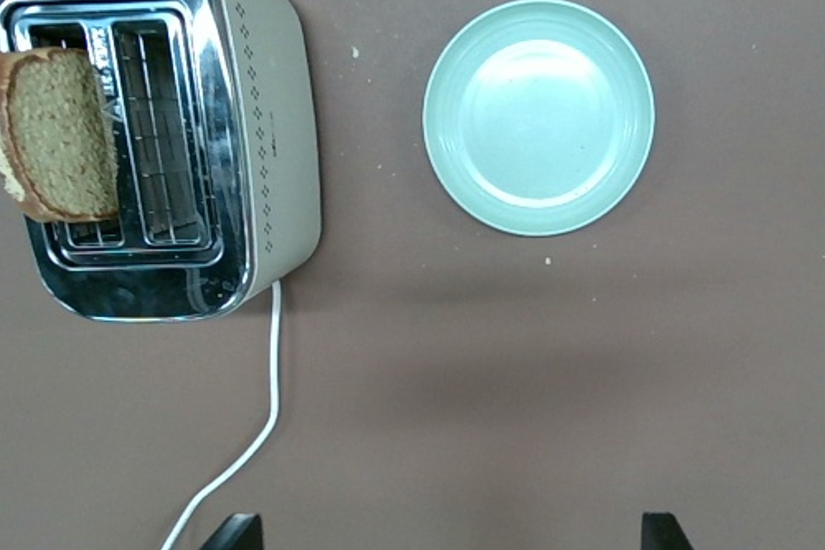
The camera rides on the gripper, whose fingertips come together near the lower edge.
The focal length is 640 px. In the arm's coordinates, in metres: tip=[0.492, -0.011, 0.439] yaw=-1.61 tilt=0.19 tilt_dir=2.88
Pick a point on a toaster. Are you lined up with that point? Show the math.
Toaster: pixel (195, 47)
Where the gripper would land: (504, 223)
Error right in the image ≈ -0.184 m
Error up in the image ≈ 0.143 m
Image right, in the arm's axes = (cos(yaw), sin(yaw)) = (cos(-1.61), sin(-1.61)) = (-0.039, -0.999)
Image up, in the arm's axes = (-sin(yaw), cos(yaw)) = (0.999, -0.039)
Move = error right × image right + error up × image up = -0.184 × (-0.039, -0.999) + 0.143 × (0.999, -0.039) = (0.150, 0.178) m
Target = tip + move = (0.492, -0.011) + (0.150, 0.178) = (0.642, 0.167) m
Distance to move = √(0.150² + 0.178²) = 0.233 m
Lined up (within 0.02 m)? 0.233 ≥ 0.02, so no
